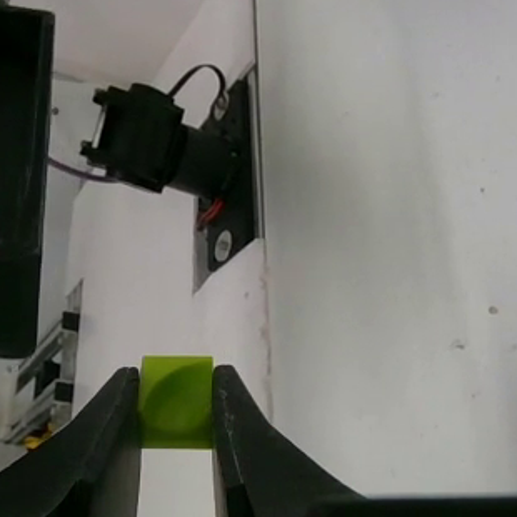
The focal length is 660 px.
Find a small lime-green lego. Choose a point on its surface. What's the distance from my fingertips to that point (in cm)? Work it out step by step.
Where the fingertips would meet: at (178, 382), depth ≈ 14.9 cm
Small lime-green lego: at (177, 401), depth ≈ 14.6 cm
Ahead = object depth - fingertip depth = 14.6 - 14.9 = -0.3 cm
Right of the fingertips ≈ 0.0 cm
Down from the fingertips ≈ 0.4 cm
Total distance = sqrt(ahead^2 + right^2 + down^2) = sqrt((-0.3)^2 + 0.0^2 + 0.4^2) = 0.5 cm
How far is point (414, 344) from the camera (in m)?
0.379
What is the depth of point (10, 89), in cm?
18.9
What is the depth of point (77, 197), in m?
1.201
